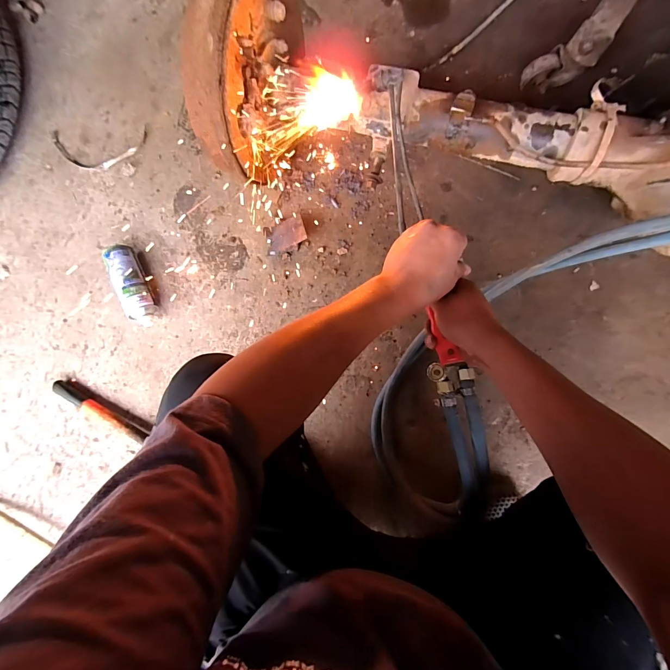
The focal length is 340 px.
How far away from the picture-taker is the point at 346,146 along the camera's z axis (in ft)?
2.381

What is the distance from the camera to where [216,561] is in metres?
0.245

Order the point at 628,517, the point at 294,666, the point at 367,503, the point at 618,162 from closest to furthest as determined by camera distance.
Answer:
the point at 294,666 < the point at 628,517 < the point at 618,162 < the point at 367,503

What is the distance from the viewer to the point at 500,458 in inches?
25.61

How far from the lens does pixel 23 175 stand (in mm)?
831

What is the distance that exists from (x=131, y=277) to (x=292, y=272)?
0.345m

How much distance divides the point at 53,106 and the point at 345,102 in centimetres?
77.2

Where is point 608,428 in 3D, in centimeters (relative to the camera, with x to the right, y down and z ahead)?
(24.0, 8.2, 29.7)

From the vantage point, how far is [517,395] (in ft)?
1.163

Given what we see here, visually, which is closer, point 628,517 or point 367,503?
point 628,517

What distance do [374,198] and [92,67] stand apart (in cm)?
74.7

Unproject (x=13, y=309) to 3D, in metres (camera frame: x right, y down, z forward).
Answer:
(-0.786, -0.063, 0.828)

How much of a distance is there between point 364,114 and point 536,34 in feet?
1.501

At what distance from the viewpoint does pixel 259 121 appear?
1.803ft

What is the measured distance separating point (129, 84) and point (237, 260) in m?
0.501

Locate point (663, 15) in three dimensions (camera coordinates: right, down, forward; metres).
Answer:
(0.615, -0.599, 0.636)

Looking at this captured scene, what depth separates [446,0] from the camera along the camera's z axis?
699 mm

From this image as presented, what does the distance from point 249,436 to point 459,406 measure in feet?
0.893

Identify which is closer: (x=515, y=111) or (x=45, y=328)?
(x=515, y=111)

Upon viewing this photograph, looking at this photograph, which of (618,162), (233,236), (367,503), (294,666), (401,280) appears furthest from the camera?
(233,236)

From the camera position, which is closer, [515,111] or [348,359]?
[348,359]

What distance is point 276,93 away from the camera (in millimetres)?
559

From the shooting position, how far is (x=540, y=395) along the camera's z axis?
13.11 inches
